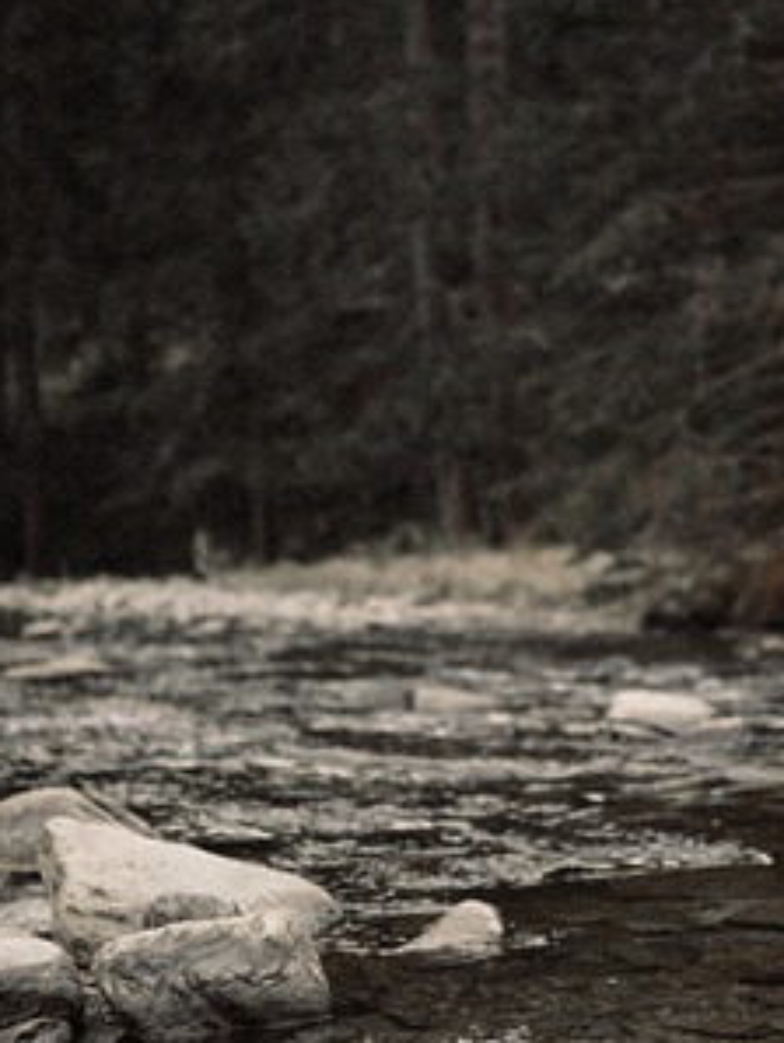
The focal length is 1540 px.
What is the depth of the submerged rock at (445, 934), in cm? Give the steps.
Edges: (398, 947), (502, 949)
Physical size ≈ 23.6 cm
Size in pixels = √((502 − 398)² + (949 − 947)²) = 104 px
Depth = focal length × physical size ÷ size in pixels = 1540 × 23.6 ÷ 104 = 349.5 cm
